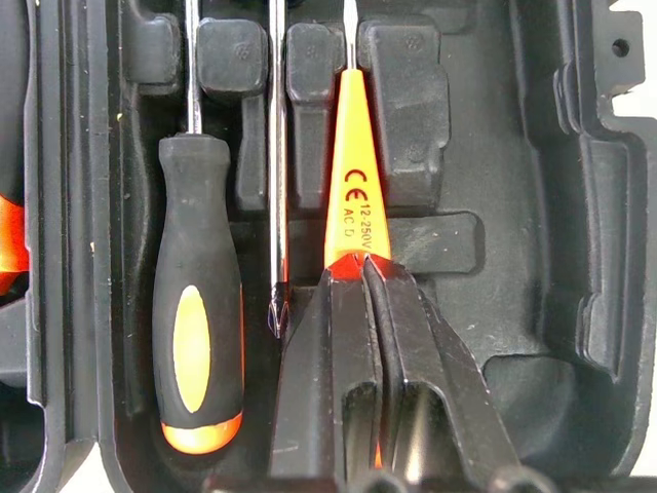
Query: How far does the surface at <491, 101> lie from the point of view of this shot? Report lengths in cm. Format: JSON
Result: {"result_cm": 12.4}
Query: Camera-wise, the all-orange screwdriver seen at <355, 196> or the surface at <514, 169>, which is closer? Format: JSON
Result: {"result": "all-orange screwdriver seen at <355, 196>"}
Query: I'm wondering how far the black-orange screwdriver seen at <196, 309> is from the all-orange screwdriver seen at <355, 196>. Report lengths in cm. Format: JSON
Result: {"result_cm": 4.8}
